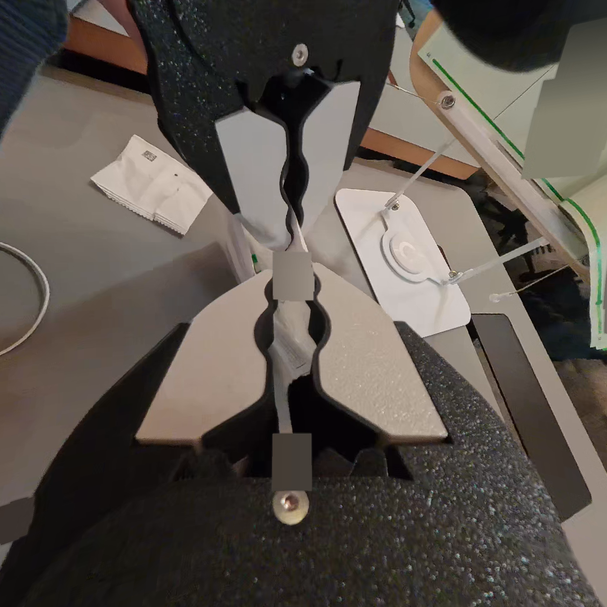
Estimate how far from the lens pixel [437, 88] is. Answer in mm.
292
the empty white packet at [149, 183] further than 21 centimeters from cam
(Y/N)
Y
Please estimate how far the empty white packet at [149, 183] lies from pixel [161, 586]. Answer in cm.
31.2
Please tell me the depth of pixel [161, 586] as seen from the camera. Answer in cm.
4.2
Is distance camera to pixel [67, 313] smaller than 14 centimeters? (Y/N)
N
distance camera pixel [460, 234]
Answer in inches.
20.9
